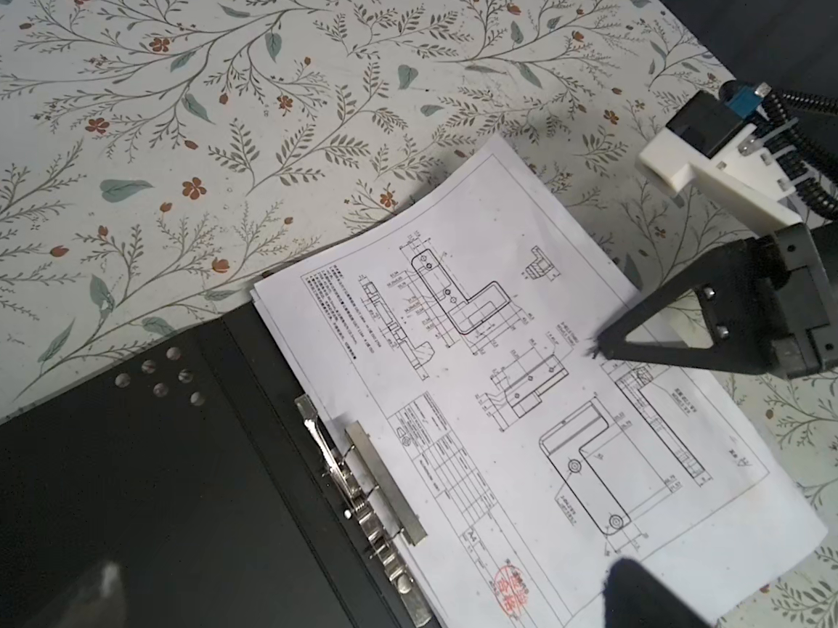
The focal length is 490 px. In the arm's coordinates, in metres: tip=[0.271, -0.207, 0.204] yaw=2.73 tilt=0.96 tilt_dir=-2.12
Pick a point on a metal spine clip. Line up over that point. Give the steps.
Metal spine clip: pixel (359, 510)
Going straight down, the gripper lands at: (290, 587)
Gap right in the picture ≈ 0.037 m
Gap up in the picture ≈ 0.036 m
Picture right, in the arm's axes = (cos(yaw), sin(yaw)) = (cos(2.73), sin(2.73)) = (-0.916, 0.400)
Picture up, in the arm's axes = (-sin(yaw), cos(yaw)) = (-0.400, -0.916)
Move = gap right * picture right + gap up * picture up = 0.037 * (-0.916, 0.400) + 0.036 * (-0.400, -0.916) = (-0.048, -0.018) m
Target = tip + move = (0.271, -0.207) + (-0.048, -0.018) = (0.223, -0.225) m
Distance to move = sqrt((-0.048)^2 + (-0.018)^2) = 0.051 m
Already lined up (within 0.02 m)? 0.051 >= 0.02, so no
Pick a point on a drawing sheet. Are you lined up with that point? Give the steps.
Drawing sheet: pixel (563, 462)
Going straight down, the gripper lands at: (290, 587)
Gap right in the picture ≈ 0.172 m
Gap up in the picture ≈ 0.066 m
Picture right, in the arm's axes = (cos(yaw), sin(yaw)) = (cos(2.73), sin(2.73)) = (-0.916, 0.400)
Picture up, in the arm's axes = (-sin(yaw), cos(yaw)) = (-0.400, -0.916)
Move = gap right * picture right + gap up * picture up = 0.172 * (-0.916, 0.400) + 0.066 * (-0.400, -0.916) = (-0.184, 0.008) m
Target = tip + move = (0.271, -0.207) + (-0.184, 0.008) = (0.087, -0.199) m
Distance to move = sqrt((-0.184)^2 + 0.008^2) = 0.184 m
Lined up (within 0.02 m)? 0.184 >= 0.02, so no
